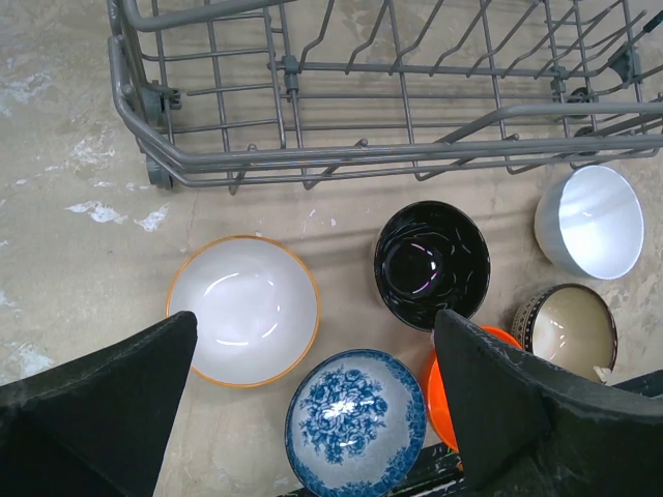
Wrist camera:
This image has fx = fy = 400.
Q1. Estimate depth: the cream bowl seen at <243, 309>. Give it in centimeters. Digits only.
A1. 33.2

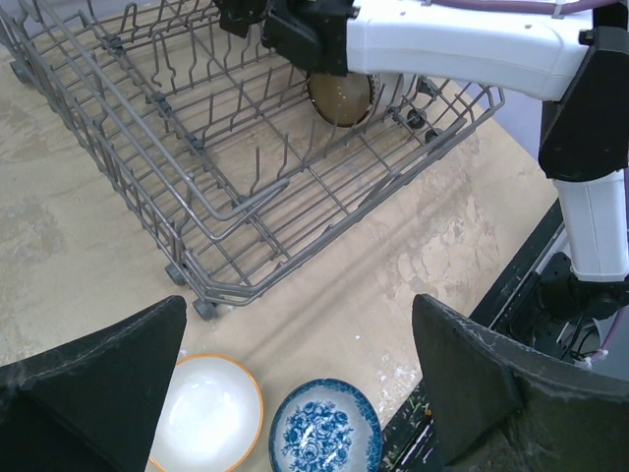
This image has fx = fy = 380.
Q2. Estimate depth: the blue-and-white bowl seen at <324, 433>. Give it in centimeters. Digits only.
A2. 42.5

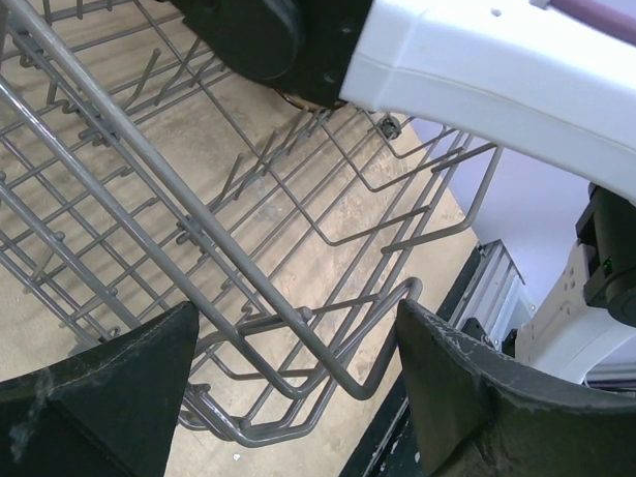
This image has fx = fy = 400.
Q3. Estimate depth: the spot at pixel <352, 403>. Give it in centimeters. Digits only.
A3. 42.2

